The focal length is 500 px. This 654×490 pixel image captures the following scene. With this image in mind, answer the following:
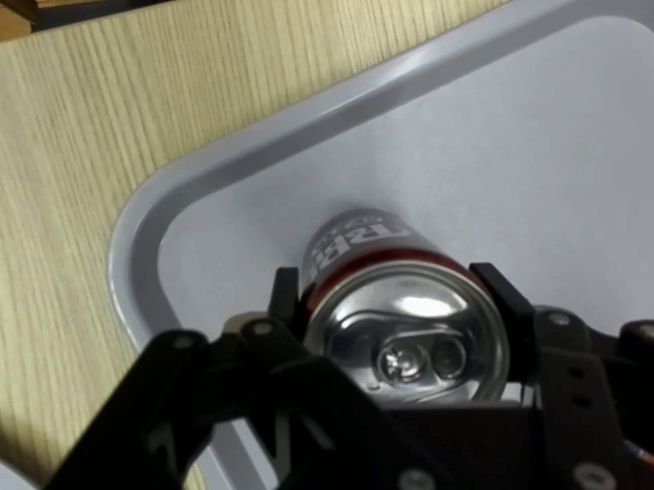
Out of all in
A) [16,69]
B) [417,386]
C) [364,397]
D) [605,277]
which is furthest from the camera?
[605,277]

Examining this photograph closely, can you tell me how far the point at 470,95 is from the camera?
0.780 ft

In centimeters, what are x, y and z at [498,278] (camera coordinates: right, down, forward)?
(5.3, 1.0, 15.9)

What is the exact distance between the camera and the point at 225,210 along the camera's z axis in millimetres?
236

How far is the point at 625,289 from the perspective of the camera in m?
0.260

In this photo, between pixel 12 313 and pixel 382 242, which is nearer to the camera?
pixel 382 242

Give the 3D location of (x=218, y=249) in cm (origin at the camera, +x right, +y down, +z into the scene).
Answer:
(-5.3, 0.2, 23.9)

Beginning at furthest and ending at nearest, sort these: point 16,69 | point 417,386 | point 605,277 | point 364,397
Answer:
point 605,277, point 16,69, point 417,386, point 364,397

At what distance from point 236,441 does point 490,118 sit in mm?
203

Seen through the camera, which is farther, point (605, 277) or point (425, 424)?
point (605, 277)

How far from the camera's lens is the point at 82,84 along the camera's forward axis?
0.223 m

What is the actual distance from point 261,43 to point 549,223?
163mm

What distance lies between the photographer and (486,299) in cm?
13.7

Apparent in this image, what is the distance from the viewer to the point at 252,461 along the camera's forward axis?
0.848 ft

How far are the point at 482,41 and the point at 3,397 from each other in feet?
0.944

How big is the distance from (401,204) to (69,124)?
162 mm

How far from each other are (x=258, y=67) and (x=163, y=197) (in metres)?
0.075

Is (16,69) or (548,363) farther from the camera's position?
(16,69)

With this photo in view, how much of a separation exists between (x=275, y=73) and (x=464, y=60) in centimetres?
8.5

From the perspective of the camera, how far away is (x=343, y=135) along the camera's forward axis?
23.6cm

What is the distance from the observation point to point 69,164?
229mm

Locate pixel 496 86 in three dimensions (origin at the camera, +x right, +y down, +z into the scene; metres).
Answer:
(0.079, -0.074, 0.238)

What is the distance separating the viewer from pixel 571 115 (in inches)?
9.58
